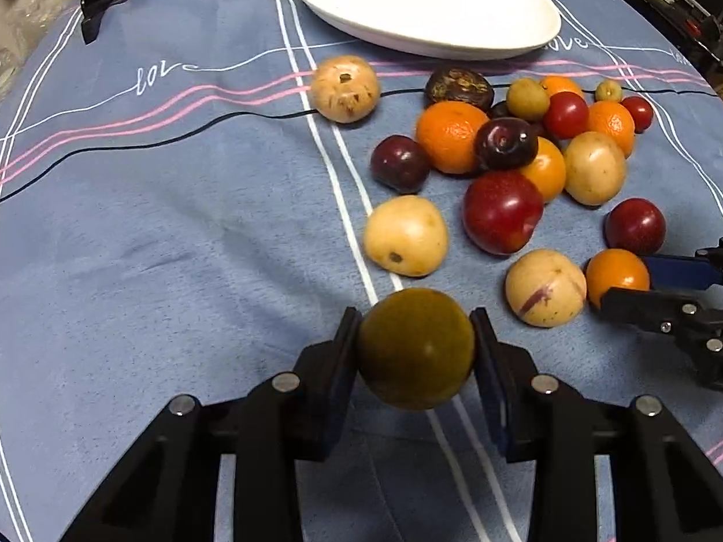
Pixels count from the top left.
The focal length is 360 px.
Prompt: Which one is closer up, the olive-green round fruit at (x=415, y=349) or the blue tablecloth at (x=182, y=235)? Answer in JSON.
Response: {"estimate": "olive-green round fruit"}

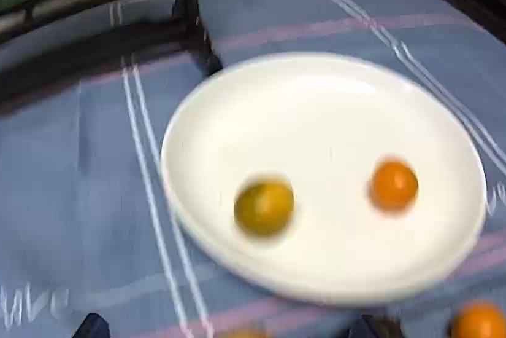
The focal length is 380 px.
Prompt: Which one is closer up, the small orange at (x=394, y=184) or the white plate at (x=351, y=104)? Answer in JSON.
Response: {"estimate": "small orange"}

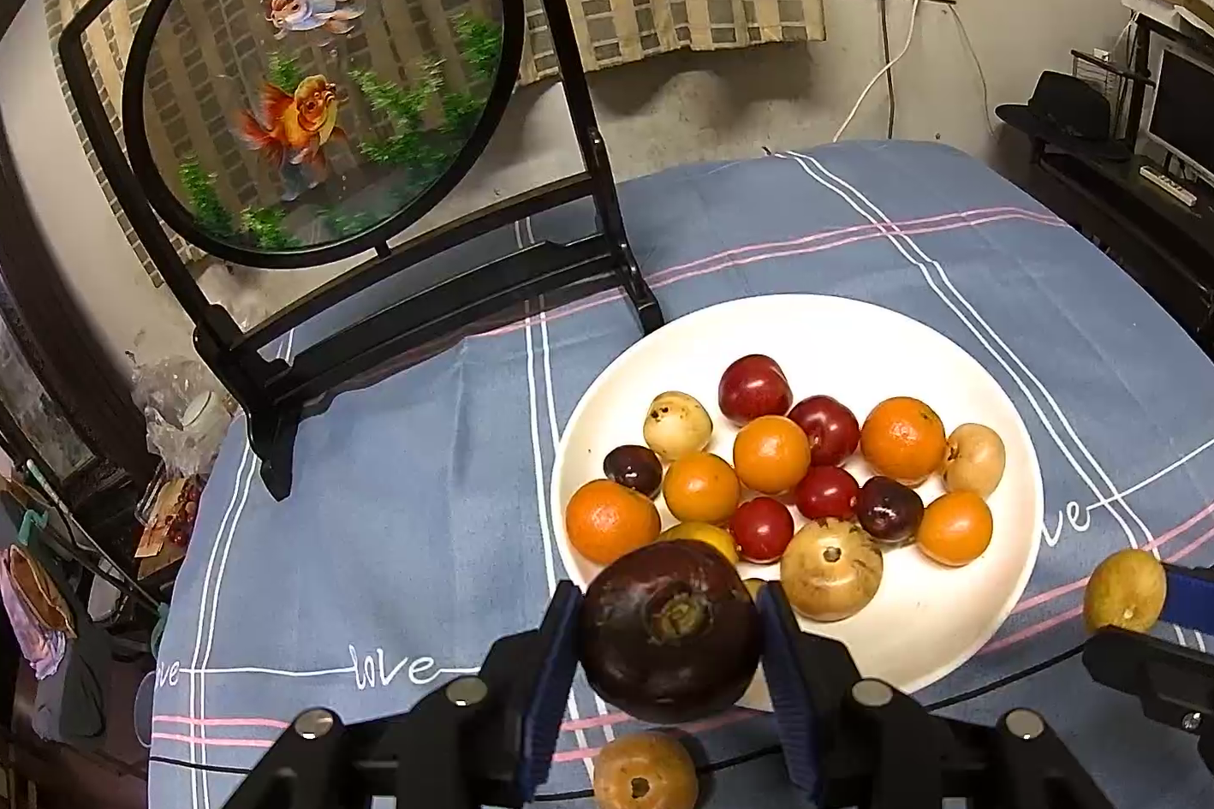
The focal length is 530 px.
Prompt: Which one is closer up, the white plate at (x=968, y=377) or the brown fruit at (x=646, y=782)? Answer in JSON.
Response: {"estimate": "brown fruit"}

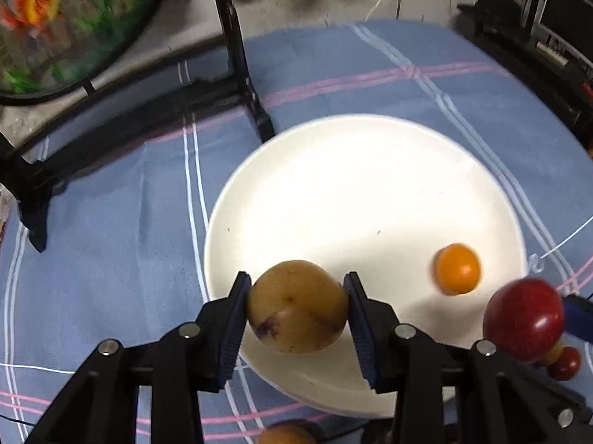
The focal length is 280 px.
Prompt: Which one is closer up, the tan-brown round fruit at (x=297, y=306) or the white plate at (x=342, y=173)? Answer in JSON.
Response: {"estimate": "tan-brown round fruit"}

